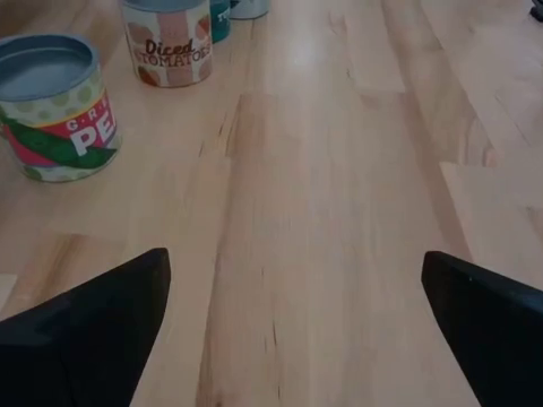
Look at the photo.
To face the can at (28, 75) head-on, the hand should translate 14.4 centimetres to the left and 5.6 centimetres up.
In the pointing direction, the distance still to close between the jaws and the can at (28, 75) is 11.4 centimetres.
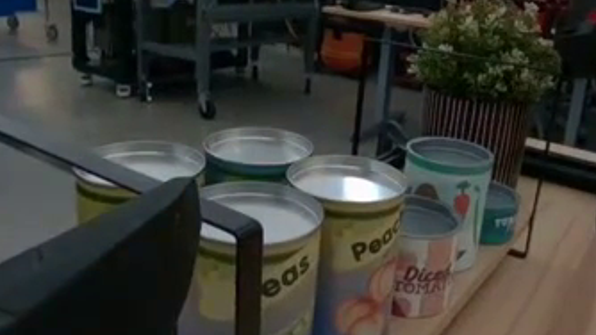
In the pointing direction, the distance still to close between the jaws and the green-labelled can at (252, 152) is 22.6 centimetres.
